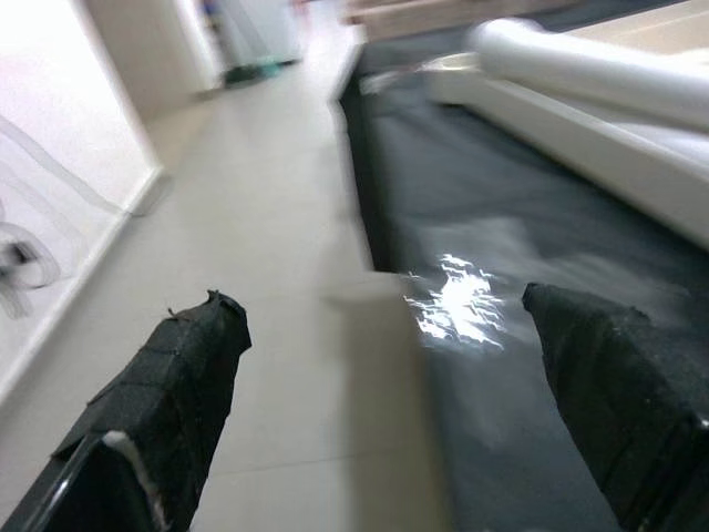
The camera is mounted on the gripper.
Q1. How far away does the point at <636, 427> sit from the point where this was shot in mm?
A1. 68 mm

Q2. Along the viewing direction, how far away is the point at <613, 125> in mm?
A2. 314 mm

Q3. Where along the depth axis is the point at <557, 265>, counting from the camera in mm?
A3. 265 mm

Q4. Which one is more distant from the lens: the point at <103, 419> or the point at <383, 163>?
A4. the point at <383, 163>

